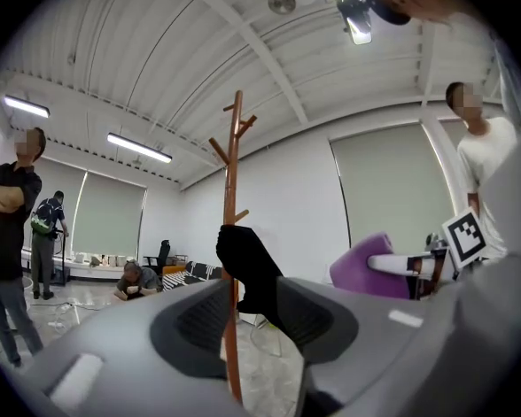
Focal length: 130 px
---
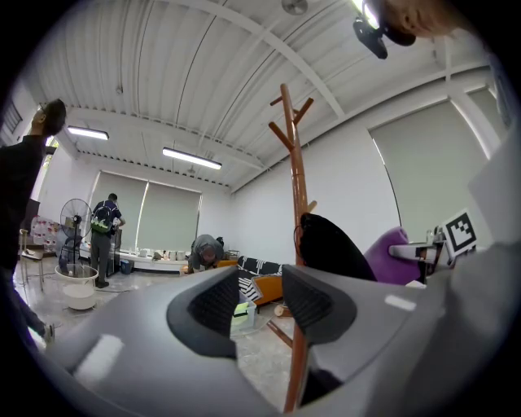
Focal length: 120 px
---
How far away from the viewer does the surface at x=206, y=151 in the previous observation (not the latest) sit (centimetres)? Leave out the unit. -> 244
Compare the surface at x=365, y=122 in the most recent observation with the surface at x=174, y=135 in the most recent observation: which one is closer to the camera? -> surface at x=365, y=122 in the most recent observation
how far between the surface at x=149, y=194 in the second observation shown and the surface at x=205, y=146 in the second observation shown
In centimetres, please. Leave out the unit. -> 241
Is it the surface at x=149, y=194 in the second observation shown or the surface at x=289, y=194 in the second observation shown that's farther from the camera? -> surface at x=149, y=194 in the second observation shown
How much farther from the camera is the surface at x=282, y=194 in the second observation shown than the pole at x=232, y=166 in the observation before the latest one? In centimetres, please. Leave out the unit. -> 199
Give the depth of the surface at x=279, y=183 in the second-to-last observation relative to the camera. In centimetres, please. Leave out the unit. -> 201
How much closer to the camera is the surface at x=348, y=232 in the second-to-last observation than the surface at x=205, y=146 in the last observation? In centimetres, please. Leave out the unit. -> 59
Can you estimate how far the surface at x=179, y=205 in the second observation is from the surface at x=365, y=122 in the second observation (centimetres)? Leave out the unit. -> 456
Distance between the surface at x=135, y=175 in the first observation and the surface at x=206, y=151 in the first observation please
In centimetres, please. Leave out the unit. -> 219
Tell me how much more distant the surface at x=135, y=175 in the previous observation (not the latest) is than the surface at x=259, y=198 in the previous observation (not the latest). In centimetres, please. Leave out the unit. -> 53
